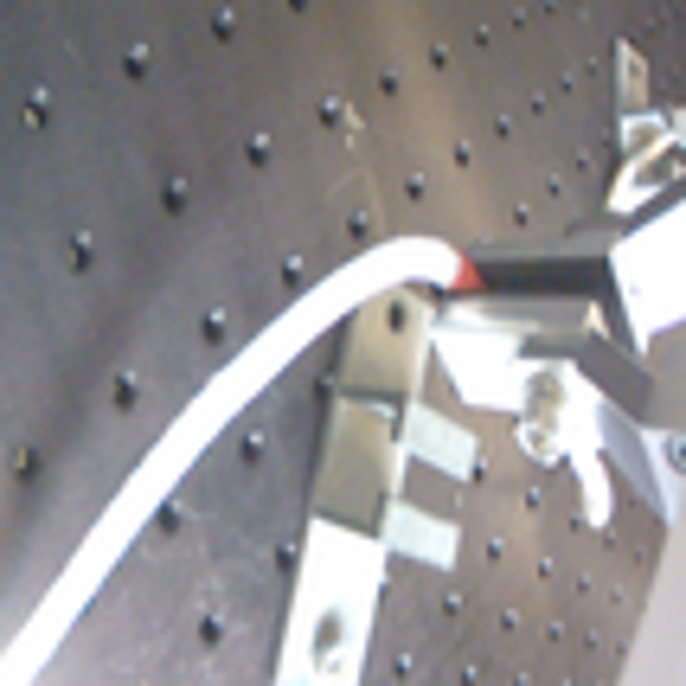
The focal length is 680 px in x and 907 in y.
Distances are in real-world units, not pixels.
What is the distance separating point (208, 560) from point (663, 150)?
25.9 centimetres

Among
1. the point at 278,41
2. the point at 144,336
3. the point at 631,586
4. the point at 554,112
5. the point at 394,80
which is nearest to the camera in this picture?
the point at 144,336

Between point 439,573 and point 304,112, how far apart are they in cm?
11.5

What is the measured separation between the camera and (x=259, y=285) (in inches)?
6.62

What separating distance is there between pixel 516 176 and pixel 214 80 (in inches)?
4.79

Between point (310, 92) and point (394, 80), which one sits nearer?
point (310, 92)

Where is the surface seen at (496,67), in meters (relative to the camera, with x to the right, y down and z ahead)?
(0.055, -0.073, 0.231)

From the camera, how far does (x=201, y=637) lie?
15.9cm

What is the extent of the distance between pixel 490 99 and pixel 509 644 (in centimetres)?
14.7

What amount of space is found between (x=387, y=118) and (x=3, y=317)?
0.117 m

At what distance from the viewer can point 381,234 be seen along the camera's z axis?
0.195 meters

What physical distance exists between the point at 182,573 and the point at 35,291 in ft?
0.196

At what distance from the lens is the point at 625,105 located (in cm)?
29.5

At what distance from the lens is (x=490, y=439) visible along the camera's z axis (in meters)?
0.228

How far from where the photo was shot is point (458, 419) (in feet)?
0.708

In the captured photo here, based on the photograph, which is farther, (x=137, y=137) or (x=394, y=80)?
(x=394, y=80)

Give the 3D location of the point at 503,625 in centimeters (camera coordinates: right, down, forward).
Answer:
(5.9, 7.8, 24.1)

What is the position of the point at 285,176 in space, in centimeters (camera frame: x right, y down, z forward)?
(-1.5, -3.2, 17.3)

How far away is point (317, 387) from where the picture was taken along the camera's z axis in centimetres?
18.0

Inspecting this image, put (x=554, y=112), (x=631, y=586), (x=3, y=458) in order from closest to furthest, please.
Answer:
(x=3, y=458) < (x=554, y=112) < (x=631, y=586)

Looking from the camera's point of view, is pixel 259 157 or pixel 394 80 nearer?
pixel 259 157

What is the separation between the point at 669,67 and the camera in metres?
0.337

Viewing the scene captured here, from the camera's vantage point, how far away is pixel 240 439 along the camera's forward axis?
165 millimetres
